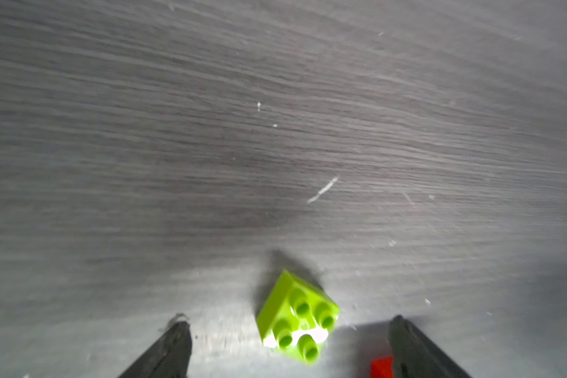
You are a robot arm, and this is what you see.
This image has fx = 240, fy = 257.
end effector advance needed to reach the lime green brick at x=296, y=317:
1.9 centimetres
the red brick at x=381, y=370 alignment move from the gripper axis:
right 6.0 centimetres; down 7.5 centimetres
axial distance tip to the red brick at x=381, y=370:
3.0 centimetres
